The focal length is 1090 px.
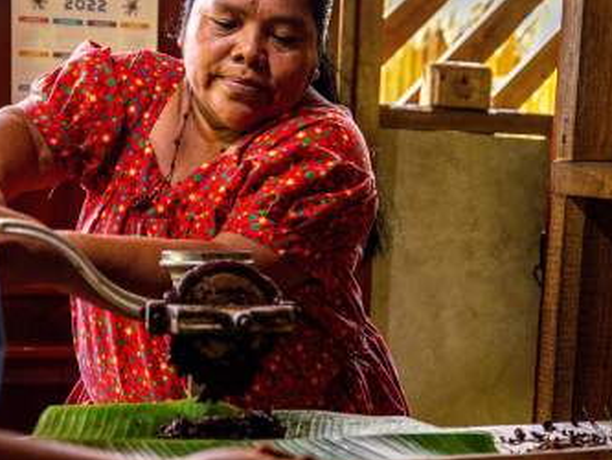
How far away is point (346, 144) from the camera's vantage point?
6.90 feet

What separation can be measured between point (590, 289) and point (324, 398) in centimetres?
69

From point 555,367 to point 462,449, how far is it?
2.60 feet

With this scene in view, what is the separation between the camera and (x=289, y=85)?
2129mm

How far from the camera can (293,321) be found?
5.14 ft

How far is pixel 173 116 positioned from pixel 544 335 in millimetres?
971

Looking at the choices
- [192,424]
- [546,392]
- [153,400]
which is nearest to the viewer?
[192,424]

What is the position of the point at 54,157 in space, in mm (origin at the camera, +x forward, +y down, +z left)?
(2230, -146, 509)

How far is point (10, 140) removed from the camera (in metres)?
2.18

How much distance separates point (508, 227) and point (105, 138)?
8.61 ft

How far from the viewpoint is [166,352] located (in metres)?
2.07

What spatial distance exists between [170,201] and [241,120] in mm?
211

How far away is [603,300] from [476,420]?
2.19 m

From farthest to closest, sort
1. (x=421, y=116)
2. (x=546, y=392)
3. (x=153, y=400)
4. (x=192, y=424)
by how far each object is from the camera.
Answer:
1. (x=421, y=116)
2. (x=546, y=392)
3. (x=153, y=400)
4. (x=192, y=424)

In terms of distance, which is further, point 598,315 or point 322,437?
point 598,315

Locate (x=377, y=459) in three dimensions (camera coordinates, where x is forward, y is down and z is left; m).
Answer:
(1.57, 0.33, -0.10)

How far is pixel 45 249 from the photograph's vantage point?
1.78 metres

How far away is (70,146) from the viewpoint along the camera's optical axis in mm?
2227

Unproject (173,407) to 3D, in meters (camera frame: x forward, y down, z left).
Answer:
(1.86, 0.30, 0.22)

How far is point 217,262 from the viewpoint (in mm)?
1570

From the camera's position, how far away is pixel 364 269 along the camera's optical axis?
421 cm

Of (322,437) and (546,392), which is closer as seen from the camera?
(322,437)

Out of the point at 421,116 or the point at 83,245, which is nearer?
the point at 83,245
